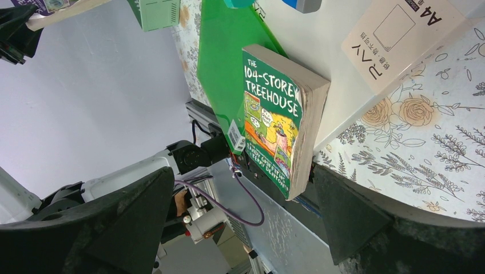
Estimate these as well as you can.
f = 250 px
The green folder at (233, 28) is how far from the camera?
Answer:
From the look of it, the green folder at (233, 28) is 399 mm from the camera.
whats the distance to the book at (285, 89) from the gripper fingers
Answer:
The Euclidean distance from the gripper fingertips to the book at (285, 89) is 160 mm.
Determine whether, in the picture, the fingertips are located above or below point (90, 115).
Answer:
In the picture, the fingertips are below point (90, 115).
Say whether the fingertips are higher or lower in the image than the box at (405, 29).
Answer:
In the image, the fingertips appear lower than the box at (405, 29).
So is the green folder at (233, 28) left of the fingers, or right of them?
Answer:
Horizontally, the green folder at (233, 28) is offset from the gripper to the left.
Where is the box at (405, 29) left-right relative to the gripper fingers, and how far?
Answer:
In the left-right direction, the box at (405, 29) is displaced from the claw by 118 mm to the right.
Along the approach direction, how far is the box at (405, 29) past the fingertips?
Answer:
In the pointing direction, the distance still to close between the jaws and the box at (405, 29) is 95 mm.
